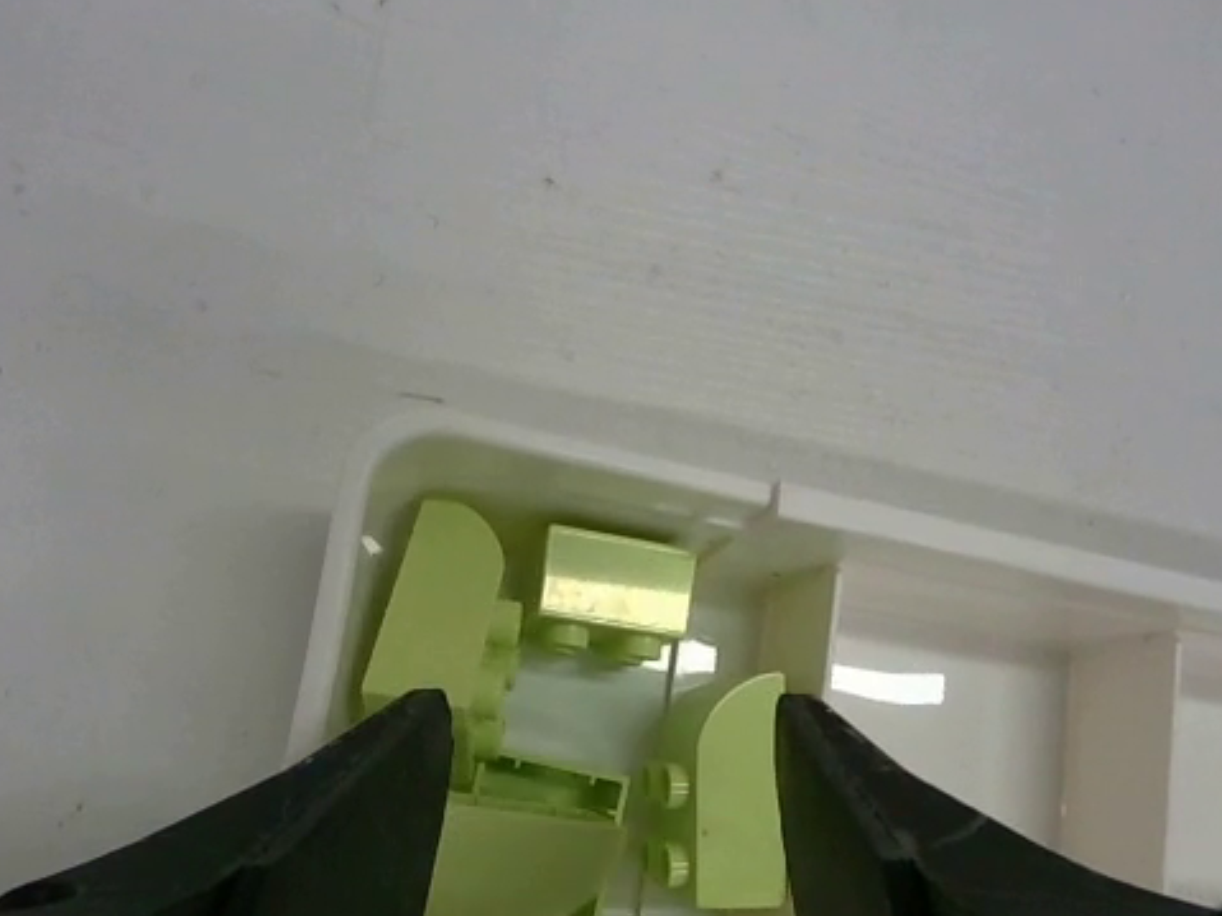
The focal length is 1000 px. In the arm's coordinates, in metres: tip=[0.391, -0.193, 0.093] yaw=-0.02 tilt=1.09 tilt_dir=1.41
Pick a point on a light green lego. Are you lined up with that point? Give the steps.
Light green lego: pixel (713, 776)
Spot straight below the gripper: (545, 741)
Offset right in the picture ~ 0.029 m
Offset up in the picture ~ -0.008 m
Picture right, in the arm's axes = (cos(yaw), sin(yaw)) = (cos(-0.02), sin(-0.02)) = (1.000, -0.020)
Picture up, in the arm's axes = (-sin(yaw), cos(yaw)) = (0.020, 1.000)
Move = offset right * picture right + offset up * picture up = 0.029 * (1.000, -0.020) + (-0.008) * (0.020, 1.000) = (0.029, -0.009) m
Target = tip + move = (0.391, -0.193) + (0.029, -0.009) = (0.420, -0.202) m
Distance to move = sqrt(0.029**2 + (-0.009)**2) = 0.030 m
Lined up (within 0.02 m)? 0.030 >= 0.02, so no
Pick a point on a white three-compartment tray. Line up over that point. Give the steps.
White three-compartment tray: pixel (1205, 738)
Spot straight below the gripper: (545, 741)
Offset right in the picture ~ 0.182 m
Offset up in the picture ~ 0.002 m
Picture right, in the arm's axes = (cos(yaw), sin(yaw)) = (cos(-0.02), sin(-0.02)) = (1.000, -0.020)
Picture up, in the arm's axes = (-sin(yaw), cos(yaw)) = (0.020, 1.000)
Move = offset right * picture right + offset up * picture up = 0.182 * (1.000, -0.020) + 0.002 * (0.020, 1.000) = (0.182, -0.002) m
Target = tip + move = (0.391, -0.193) + (0.182, -0.002) = (0.573, -0.195) m
Distance to move = sqrt(0.182**2 + (-0.002)**2) = 0.182 m
Lined up before the move (within 0.02 m)? 0.182 >= 0.02, so no
